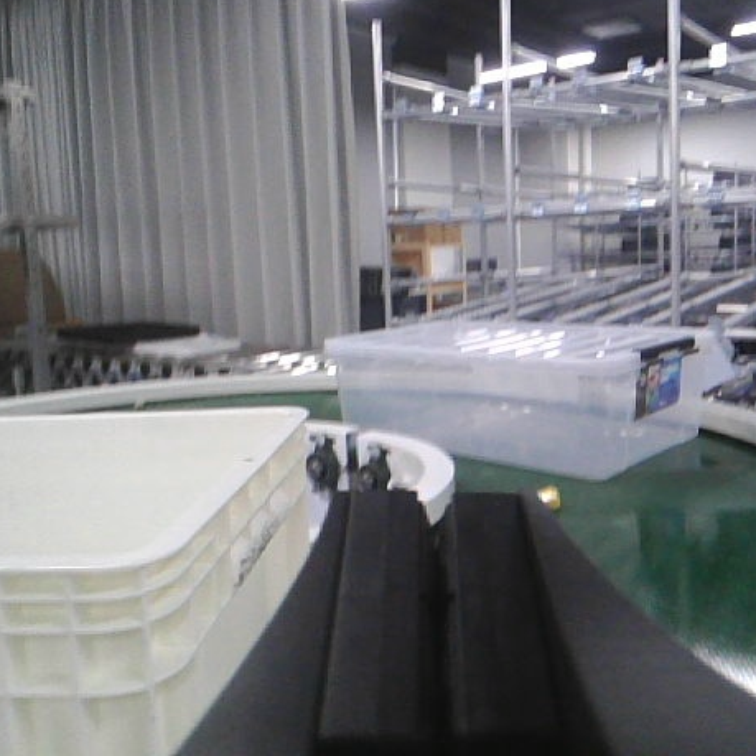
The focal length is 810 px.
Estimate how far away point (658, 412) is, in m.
1.23
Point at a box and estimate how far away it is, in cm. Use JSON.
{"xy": [575, 401], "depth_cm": 115.3}
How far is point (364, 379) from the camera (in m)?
1.45
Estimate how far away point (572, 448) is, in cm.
117.1
